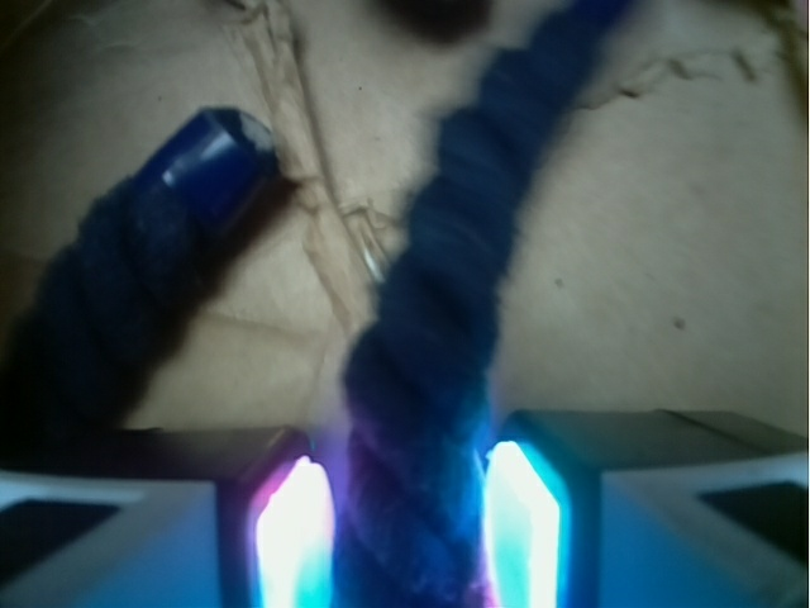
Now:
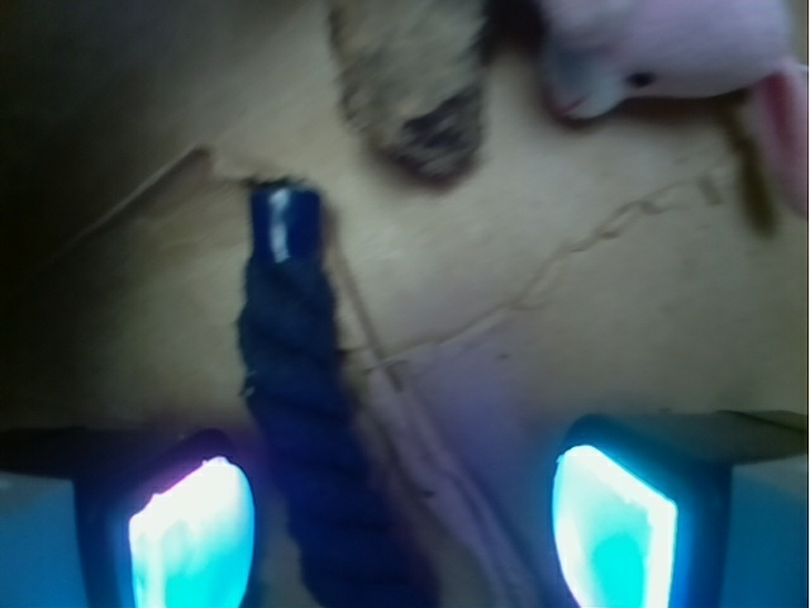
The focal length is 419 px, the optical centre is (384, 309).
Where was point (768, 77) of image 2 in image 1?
out of view
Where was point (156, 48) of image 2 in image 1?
out of view
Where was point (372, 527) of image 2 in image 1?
moved
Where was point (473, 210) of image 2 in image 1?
out of view
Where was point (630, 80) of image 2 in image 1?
out of view
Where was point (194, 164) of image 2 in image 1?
out of view
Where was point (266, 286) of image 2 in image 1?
moved
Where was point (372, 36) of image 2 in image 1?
out of view
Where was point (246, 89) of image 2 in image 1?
out of view
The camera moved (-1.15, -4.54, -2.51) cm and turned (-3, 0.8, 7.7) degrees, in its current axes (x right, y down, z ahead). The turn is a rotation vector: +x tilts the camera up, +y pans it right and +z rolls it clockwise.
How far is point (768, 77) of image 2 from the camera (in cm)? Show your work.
In image 1: out of view, so can't triangulate
Estimated depth ≈ 6.5 cm
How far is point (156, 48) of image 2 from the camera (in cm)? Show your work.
In image 1: out of view, so can't triangulate
Estimated depth ≈ 7.8 cm
